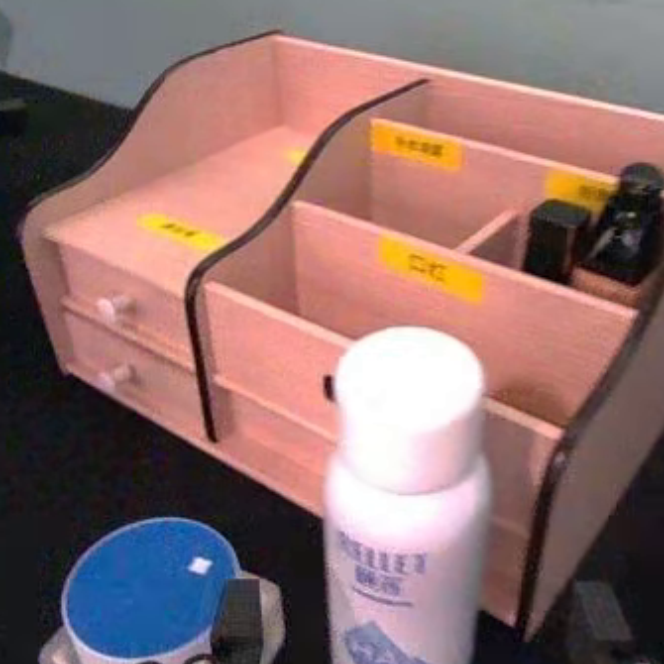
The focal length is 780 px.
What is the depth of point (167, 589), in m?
0.24
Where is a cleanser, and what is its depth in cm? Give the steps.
Location: (403, 548)
Opposite edges: (324, 544), (484, 544)
Apparent size = 484 - 324 = 160 px
Actual size ≈ 4.1 cm
Distance from the camera = focal length · actual size / apparent size = 780 · 4.1 / 160 = 20.0 cm
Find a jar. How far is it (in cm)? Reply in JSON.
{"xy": [157, 619], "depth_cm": 23.1}
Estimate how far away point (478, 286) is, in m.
0.30
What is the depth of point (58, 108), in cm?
75.2
